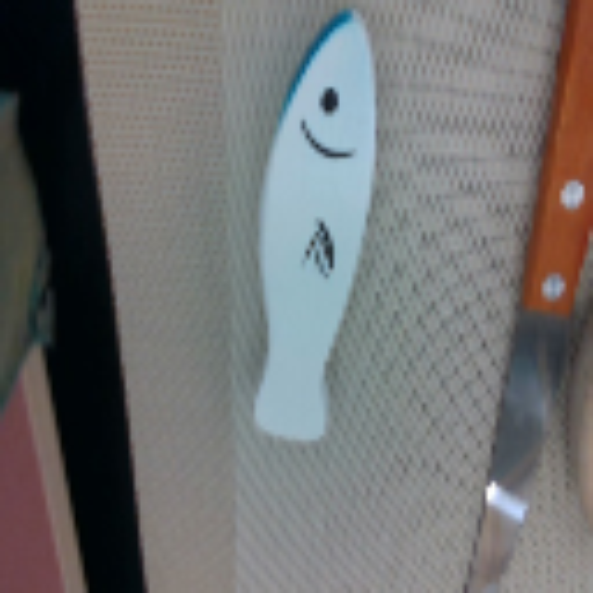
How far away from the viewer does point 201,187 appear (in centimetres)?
17.1

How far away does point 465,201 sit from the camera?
0.185 meters

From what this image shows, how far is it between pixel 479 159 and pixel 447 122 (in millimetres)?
15

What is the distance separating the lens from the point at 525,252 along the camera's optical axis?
7.64 inches

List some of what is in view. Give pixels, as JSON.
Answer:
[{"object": "wooden-handled knife", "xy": [548, 257]}]

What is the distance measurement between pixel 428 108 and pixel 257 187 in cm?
5.5

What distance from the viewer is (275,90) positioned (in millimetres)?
163

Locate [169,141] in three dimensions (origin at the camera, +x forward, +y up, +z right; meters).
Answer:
(0.165, 0.035, -0.037)

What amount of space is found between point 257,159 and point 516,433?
12.8 cm

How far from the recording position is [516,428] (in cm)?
21.7

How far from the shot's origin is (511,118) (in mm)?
176

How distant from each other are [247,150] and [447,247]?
7.1 centimetres

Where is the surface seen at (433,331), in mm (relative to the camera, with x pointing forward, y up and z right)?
(201, -8, 49)

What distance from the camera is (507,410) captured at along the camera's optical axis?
21.3cm

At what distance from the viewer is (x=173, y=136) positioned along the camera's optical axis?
0.539ft
